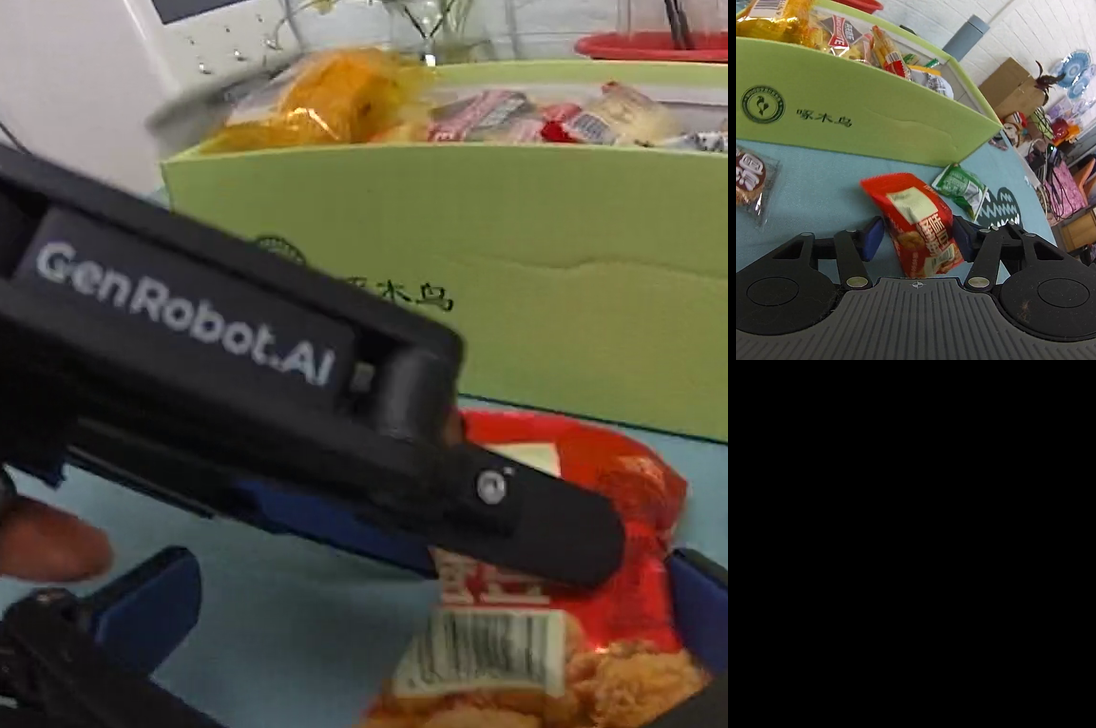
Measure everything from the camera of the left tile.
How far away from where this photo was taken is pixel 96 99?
757 millimetres

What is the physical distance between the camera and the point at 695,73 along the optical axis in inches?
10.42

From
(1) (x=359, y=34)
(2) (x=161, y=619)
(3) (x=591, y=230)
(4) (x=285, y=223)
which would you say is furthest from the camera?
(1) (x=359, y=34)

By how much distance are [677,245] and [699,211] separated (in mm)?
11

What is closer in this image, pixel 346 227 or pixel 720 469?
pixel 720 469

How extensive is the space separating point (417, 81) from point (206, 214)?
150 millimetres

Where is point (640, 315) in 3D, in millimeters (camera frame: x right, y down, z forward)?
(72, -13, 175)

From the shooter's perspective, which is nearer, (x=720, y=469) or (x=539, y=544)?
(x=539, y=544)

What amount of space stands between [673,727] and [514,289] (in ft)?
0.490

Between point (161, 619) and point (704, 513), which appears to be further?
point (704, 513)

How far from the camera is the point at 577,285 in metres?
0.183

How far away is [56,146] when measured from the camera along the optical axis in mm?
854

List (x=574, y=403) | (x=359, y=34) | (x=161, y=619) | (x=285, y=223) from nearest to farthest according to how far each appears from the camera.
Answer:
1. (x=161, y=619)
2. (x=574, y=403)
3. (x=285, y=223)
4. (x=359, y=34)

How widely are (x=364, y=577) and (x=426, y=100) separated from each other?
0.803 feet

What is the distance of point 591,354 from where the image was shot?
0.627 feet

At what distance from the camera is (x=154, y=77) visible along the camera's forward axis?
2.258 ft

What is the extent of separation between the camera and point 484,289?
20.2cm

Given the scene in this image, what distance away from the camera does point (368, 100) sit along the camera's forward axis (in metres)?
0.305

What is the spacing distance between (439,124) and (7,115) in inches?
33.37

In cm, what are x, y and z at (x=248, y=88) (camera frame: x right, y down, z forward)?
(-14.5, -33.3, 80.9)

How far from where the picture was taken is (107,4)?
66.5 centimetres

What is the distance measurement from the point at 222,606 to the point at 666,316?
147 millimetres

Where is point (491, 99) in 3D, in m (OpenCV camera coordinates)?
(0.057, -0.124, 0.311)
